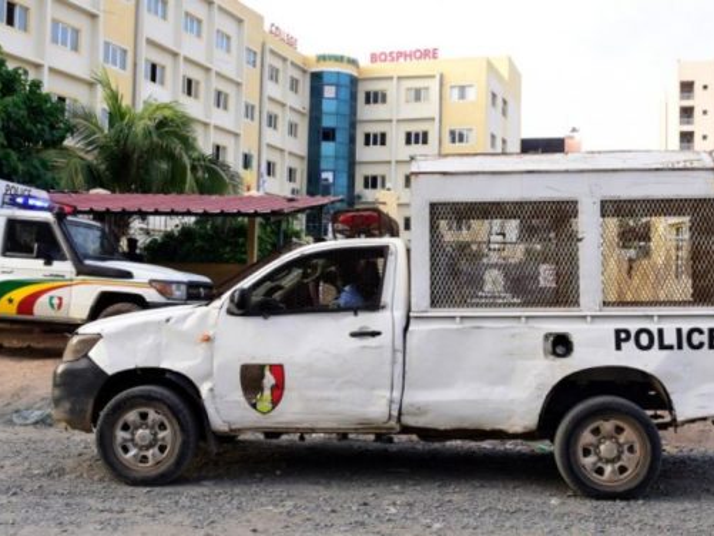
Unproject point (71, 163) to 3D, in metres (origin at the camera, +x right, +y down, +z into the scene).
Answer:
(-6.19, -2.27, 18.35)

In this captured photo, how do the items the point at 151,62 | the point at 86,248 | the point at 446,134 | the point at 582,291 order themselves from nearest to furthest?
1. the point at 582,291
2. the point at 86,248
3. the point at 151,62
4. the point at 446,134

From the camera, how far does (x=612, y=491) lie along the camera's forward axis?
19.4ft

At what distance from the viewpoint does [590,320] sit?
6.00m

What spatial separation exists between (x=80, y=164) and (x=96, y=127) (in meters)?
1.22

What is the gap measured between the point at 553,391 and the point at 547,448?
2.06 meters

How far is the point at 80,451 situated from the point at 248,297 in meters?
2.62

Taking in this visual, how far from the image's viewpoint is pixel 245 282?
20.6ft

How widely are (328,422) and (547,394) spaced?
1575 millimetres

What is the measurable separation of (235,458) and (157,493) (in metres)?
1.37

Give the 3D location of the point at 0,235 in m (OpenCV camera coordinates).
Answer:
(-5.09, -0.46, 12.08)

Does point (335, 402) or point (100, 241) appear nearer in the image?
point (335, 402)

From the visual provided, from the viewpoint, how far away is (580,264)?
605 cm

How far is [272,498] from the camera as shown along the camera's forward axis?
603 cm

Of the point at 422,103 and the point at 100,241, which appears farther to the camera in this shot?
the point at 422,103

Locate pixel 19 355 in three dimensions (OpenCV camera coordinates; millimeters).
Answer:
(-5253, 1363, 13146)

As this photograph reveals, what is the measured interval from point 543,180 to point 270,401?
253 centimetres

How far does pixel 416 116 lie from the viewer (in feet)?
218

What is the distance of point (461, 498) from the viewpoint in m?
6.08

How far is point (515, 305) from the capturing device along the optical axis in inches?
241

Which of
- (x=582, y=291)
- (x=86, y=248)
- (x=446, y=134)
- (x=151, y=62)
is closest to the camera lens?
(x=582, y=291)

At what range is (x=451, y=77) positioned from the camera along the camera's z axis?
65.9 meters

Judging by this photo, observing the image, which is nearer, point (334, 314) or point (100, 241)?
point (334, 314)
